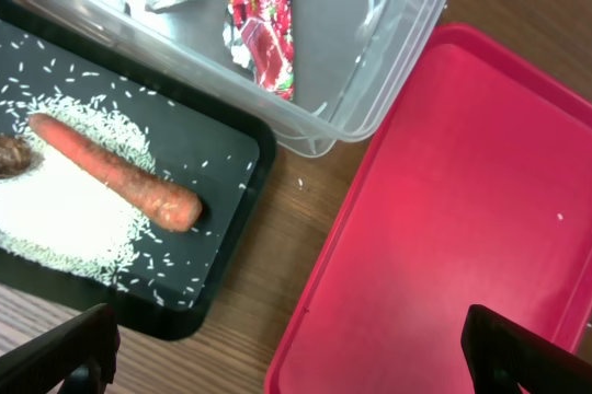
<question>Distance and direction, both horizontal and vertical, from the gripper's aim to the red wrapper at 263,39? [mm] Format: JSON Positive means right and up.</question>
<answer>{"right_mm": -24, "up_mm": 61}</answer>
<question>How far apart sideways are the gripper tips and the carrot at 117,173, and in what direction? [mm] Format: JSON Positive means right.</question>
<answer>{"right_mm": -132}</answer>
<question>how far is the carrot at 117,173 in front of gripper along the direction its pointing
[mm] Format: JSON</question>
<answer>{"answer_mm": 177}</answer>
